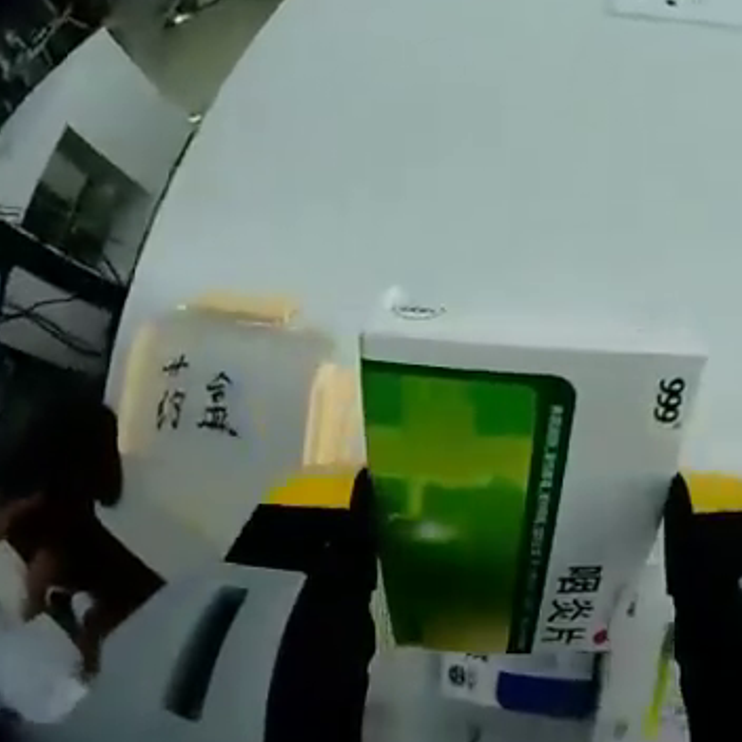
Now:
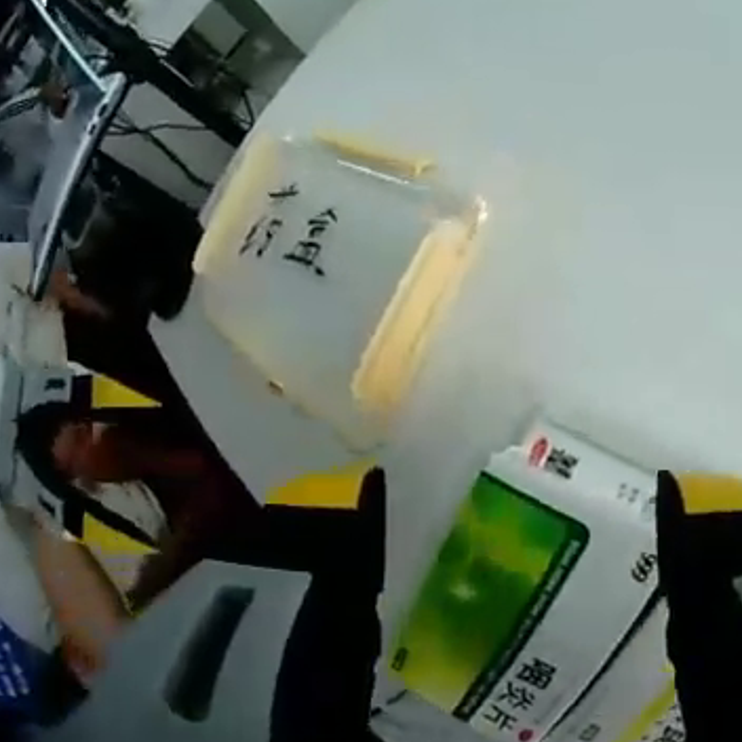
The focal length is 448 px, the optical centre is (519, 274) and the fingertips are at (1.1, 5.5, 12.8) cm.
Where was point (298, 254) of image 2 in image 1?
[209, 420]
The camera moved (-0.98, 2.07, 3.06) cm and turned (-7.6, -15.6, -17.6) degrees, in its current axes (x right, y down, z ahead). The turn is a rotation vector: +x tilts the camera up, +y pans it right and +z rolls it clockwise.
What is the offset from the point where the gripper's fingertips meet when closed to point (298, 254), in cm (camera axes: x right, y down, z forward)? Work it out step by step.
Match in image 1: (209, 420)
Lens distortion: too large to triangulate
Depth ≈ 28.7 cm
Right of the camera ≈ -15.6 cm
Down from the camera ≈ -1.5 cm
From the fingertips = (right, down, depth) - fingertips = (-15.6, -1.5, 28.7) - (1.1, 5.5, 12.8) = (-16.7, -7.0, 15.9) cm
Is that point where the fingertips would close? no
